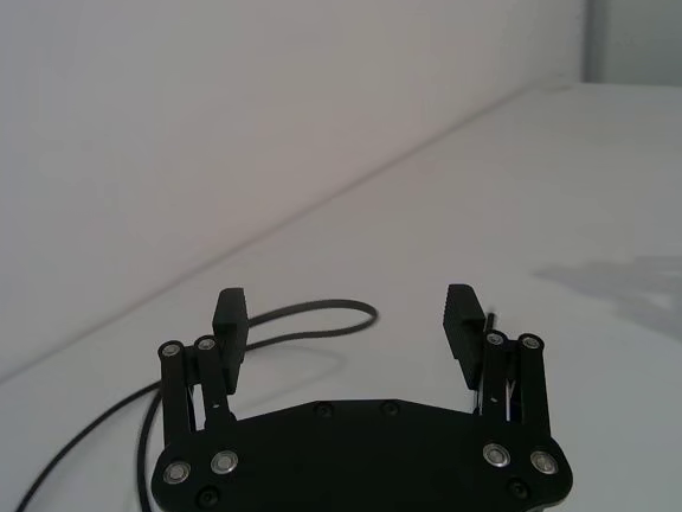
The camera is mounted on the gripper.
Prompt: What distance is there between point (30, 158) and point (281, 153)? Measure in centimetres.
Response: about 25.4 centimetres

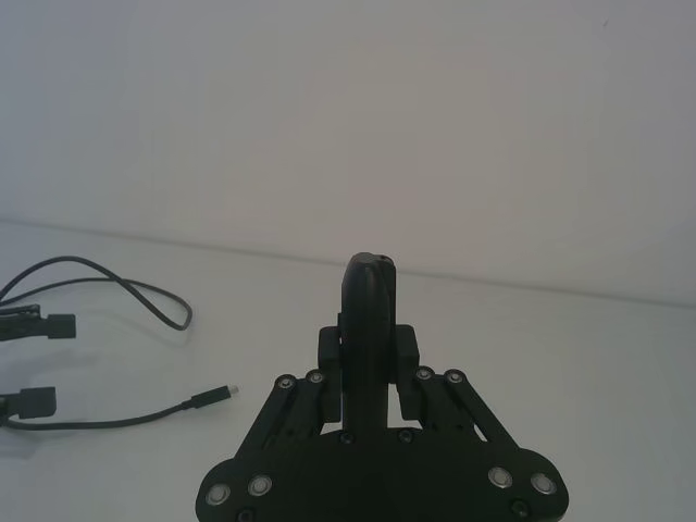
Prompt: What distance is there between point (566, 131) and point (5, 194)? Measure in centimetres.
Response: about 84.2 centimetres

